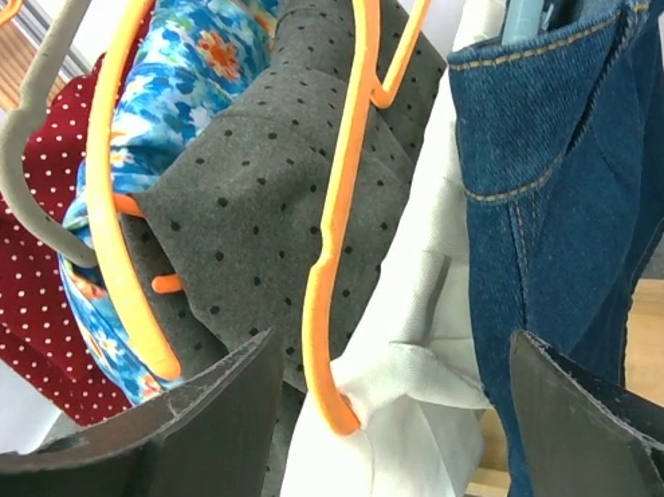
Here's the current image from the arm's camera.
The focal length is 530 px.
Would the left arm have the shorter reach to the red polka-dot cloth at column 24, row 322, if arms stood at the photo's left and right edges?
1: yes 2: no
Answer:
1: yes
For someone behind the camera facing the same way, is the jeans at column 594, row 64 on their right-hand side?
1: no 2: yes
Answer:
2: yes
